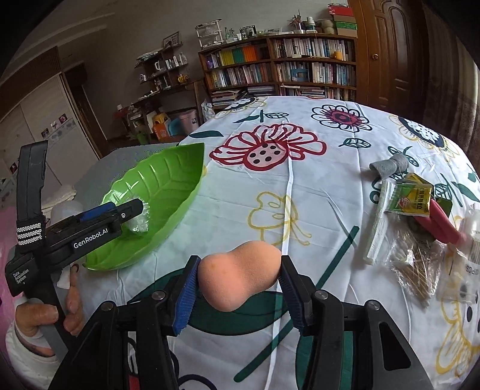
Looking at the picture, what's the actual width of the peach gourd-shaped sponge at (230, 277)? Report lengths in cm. 3.0 cm.
